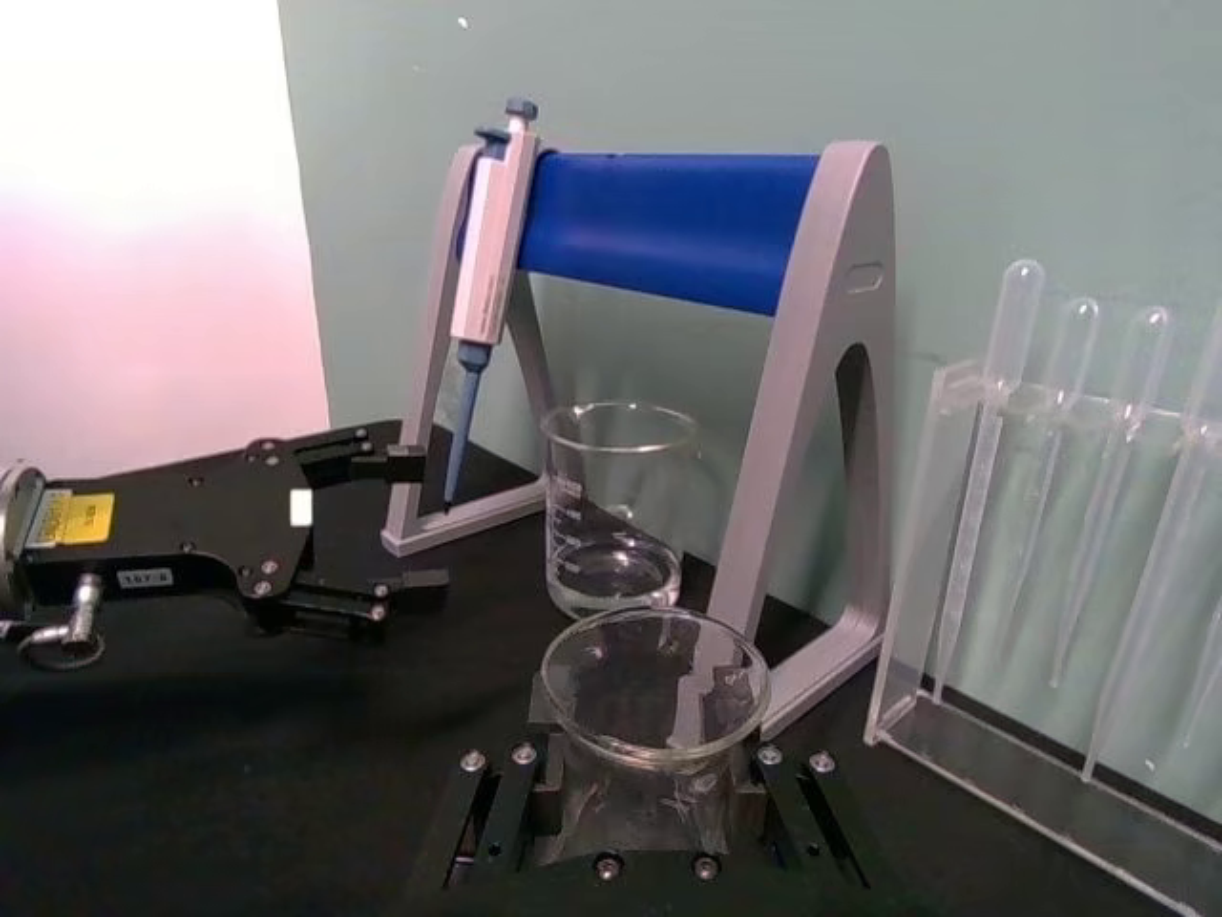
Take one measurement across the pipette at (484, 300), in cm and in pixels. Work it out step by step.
Real size ≈ 20.5 cm
Opposite edges: (463, 457), (513, 99)
Apparent size = √((513 - 463)² + (457 - 99)²) = 361 px
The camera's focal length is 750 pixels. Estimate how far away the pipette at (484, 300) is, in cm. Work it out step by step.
Depth = focal length × real size / apparent size = 750 × 20.5 / 361 = 42.6 cm
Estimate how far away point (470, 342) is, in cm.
43.5
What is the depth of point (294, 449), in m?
0.33
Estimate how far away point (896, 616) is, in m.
0.34
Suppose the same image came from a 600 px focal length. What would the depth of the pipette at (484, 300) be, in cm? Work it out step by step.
Depth = focal length × real size / apparent size = 600 × 20.5 / 361 = 34.1 cm
